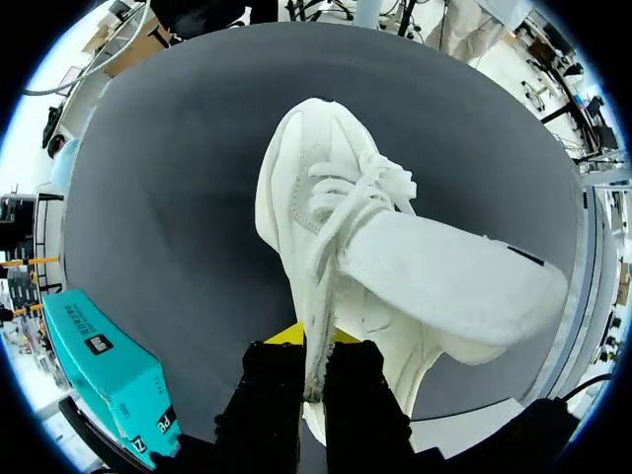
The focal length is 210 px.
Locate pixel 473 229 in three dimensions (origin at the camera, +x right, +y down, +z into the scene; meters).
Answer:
(0.211, -0.016, 0.217)

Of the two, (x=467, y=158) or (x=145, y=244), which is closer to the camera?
(x=467, y=158)

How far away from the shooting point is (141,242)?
9.92 inches

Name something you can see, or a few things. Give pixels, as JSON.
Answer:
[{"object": "shoe", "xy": [336, 227]}, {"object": "tongue", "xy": [444, 281]}]

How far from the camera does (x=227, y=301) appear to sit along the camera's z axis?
241 mm

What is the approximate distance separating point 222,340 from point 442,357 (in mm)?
311

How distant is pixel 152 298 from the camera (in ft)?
0.83

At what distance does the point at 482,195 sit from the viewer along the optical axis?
0.22 m

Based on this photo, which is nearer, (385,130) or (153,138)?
(385,130)

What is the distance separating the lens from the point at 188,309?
0.25 metres

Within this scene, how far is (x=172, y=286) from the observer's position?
0.814ft

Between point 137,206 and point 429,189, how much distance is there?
0.44 meters

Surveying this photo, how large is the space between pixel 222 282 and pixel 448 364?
13.41 inches

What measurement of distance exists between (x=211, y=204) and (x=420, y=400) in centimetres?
41.8

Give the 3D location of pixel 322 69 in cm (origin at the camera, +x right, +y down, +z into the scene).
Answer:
(1.2, -25.0, 22.7)

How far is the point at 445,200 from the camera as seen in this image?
221 mm

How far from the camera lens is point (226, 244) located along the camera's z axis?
9.44 inches
